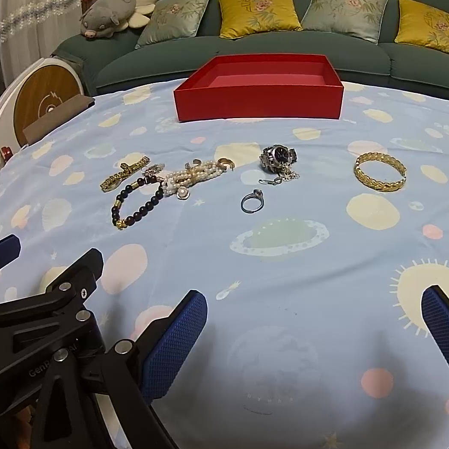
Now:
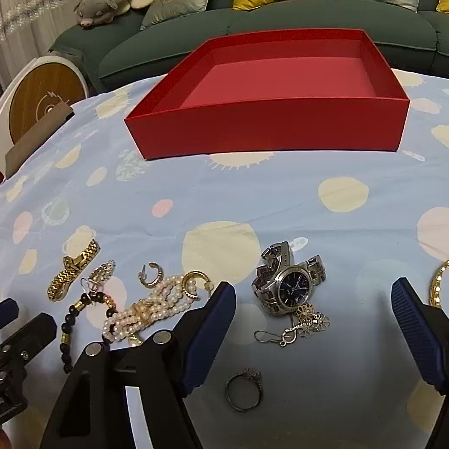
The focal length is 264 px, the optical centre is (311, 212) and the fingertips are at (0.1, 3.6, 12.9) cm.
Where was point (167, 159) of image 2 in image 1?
[196, 121]
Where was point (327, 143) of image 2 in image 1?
[297, 113]
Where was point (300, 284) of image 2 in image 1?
[284, 155]
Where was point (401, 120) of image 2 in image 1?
[339, 99]
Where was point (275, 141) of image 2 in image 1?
[266, 111]
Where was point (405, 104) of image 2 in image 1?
[341, 89]
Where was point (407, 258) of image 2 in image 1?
[341, 156]
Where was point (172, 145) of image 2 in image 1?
[201, 112]
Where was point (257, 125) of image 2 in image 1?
[258, 100]
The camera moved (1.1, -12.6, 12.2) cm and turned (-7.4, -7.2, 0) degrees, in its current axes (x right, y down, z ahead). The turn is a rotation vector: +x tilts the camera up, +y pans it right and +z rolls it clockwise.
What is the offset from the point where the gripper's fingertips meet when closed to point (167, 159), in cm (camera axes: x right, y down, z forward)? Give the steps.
Same point in image 1: (196, 121)
Lens distortion: too large to triangulate
Estimated depth ≈ 21.8 cm
Right of the camera ≈ -13.6 cm
Down from the camera ≈ -5.0 cm
Offset = (right, down, depth) - fingertips = (-13.6, -5.0, 21.8) - (0.1, 3.6, 12.9) = (-13.7, -8.6, 8.9) cm
If I closed now, would that point be between the fingertips? no
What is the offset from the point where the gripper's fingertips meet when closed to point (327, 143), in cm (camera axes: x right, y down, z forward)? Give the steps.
Same point in image 1: (297, 113)
Lens distortion: too large to triangulate
Estimated depth ≈ 20.6 cm
Right of the camera = (x - centre x) · depth / focal length = (327 - 311) · 20.6 / 264 = 1.2 cm
Down from the camera = (y - centre y) · depth / focal length = (143 - 212) · 20.6 / 264 = -5.4 cm
Offset = (right, down, depth) - fingertips = (1.2, -5.4, 20.6) - (0.1, 3.6, 12.9) = (1.1, -9.0, 7.7) cm
If I closed now, would that point be between the fingertips? no
